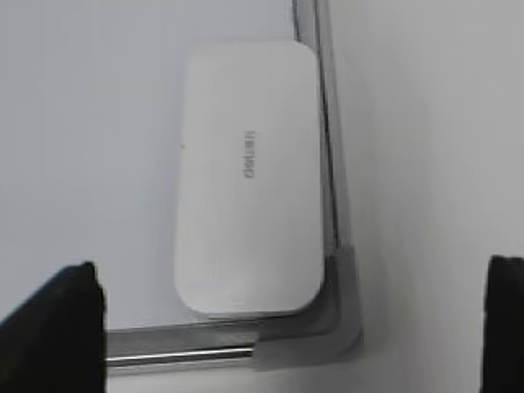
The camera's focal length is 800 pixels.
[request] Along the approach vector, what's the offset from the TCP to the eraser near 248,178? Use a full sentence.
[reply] Only counting the approach direction, the eraser near 248,178 is forward of the fingertip plane by 20.5 cm.
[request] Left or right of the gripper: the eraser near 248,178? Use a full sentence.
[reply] The side of the gripper that the eraser near 248,178 is on is the left.
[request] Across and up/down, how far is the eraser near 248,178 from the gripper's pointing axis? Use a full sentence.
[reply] Aligning the claw with the eraser near 248,178 in the tool frame takes 1.4 cm to the left and 8.0 cm down.
